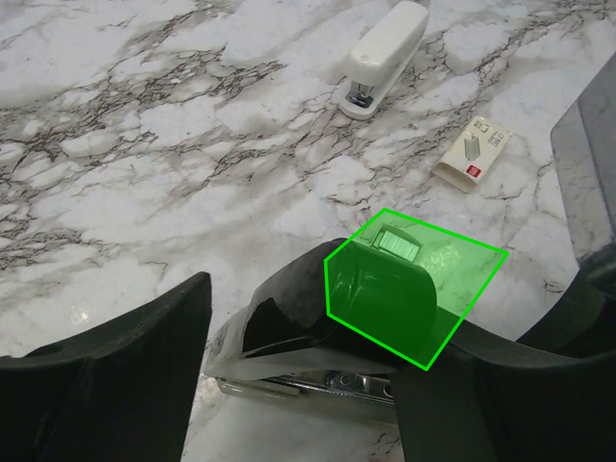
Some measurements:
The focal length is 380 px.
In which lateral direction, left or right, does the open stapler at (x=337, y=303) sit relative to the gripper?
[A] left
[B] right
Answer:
[B] right
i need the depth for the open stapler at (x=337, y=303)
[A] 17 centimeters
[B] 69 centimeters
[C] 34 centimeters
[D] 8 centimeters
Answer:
[D] 8 centimeters
